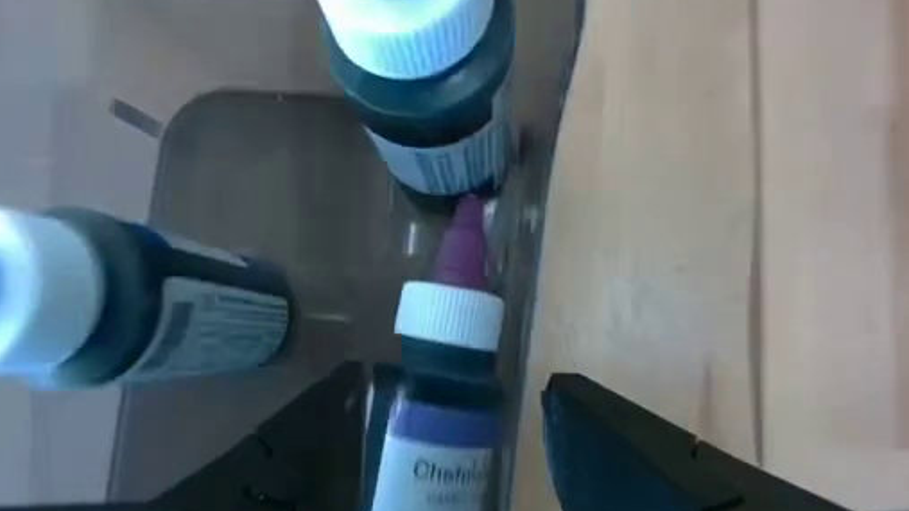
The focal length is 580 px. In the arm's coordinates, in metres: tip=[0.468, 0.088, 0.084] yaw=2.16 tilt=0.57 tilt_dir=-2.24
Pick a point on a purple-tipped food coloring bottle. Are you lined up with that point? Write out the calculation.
Purple-tipped food coloring bottle: pixel (445, 429)
Going straight down, the gripper lands at: (470, 392)
Error right in the picture ≈ -0.006 m
Error up in the picture ≈ -0.008 m
Picture right, in the arm's axes = (cos(yaw), sin(yaw)) = (cos(2.16), sin(2.16)) = (-0.556, 0.831)
Picture up, in the arm's axes = (-sin(yaw), cos(yaw)) = (-0.831, -0.556)
Move = error right × picture right + error up × picture up = -0.006 × (-0.556, 0.831) + (-0.008) × (-0.831, -0.556) = (0.010, -0.001) m
New position = tip + move = (0.468, 0.088) + (0.010, -0.001) = (0.478, 0.087) m
Length of the move = √(0.010² + (-0.001)²) = 0.010 m
Lined up (within 0.02 m)? 0.010 < 0.02, so yes
